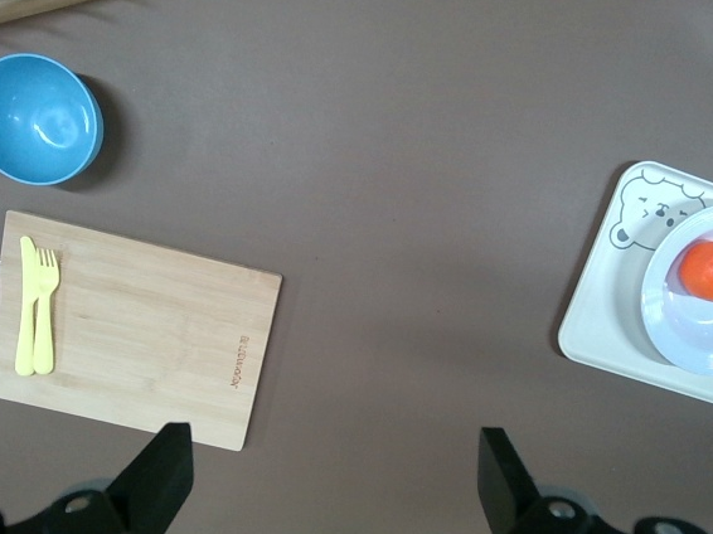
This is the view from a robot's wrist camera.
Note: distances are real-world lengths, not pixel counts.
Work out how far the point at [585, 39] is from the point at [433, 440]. Between the point at [585, 39] and the point at [433, 440], the distance is 53.3 cm.
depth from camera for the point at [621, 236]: The range from the camera to the point at [621, 236] is 60.5 cm.
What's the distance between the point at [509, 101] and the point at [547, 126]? The distance from the point at [509, 101] to the point at [547, 126] is 5.6 cm.
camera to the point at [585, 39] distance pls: The range from the camera to the point at [585, 39] is 56.8 cm.
